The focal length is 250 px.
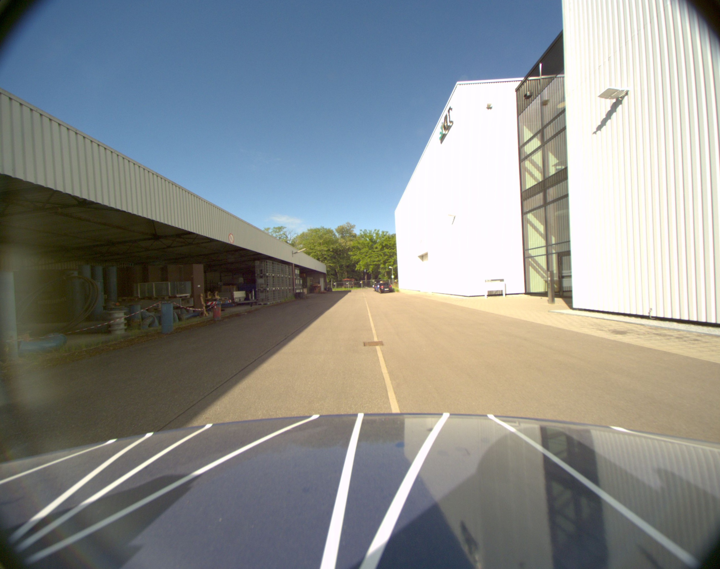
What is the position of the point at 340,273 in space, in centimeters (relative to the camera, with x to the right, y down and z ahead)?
(-633, -420, 7739)

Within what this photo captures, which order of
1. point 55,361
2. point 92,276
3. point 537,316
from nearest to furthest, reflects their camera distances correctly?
point 55,361
point 537,316
point 92,276

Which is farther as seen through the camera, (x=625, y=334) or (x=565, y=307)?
(x=565, y=307)

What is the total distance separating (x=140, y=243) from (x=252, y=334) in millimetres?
14911

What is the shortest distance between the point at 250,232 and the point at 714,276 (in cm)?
1875

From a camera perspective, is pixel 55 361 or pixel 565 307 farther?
pixel 565 307

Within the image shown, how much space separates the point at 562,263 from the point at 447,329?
14.1 meters

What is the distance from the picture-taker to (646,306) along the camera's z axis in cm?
634

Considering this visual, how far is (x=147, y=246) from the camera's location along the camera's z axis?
1847cm

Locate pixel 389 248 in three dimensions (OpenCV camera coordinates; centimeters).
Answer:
(732, -1002, 6509)

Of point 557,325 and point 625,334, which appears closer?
point 625,334

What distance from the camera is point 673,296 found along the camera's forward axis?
19.0ft

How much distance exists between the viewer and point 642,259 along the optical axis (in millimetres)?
6380

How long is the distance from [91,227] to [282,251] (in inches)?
488

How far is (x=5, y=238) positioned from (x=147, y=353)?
14855 millimetres

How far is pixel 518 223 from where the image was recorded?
16.8m

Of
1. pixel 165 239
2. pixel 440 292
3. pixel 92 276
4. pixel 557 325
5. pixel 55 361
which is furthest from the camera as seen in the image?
pixel 440 292

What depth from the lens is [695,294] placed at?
17.7ft

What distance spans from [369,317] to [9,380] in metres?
10.2

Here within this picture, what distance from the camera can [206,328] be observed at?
10125mm

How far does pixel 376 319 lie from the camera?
11.6 meters

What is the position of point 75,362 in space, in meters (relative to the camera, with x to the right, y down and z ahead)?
(-6.52, 1.71, 5.77)

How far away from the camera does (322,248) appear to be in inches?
2354
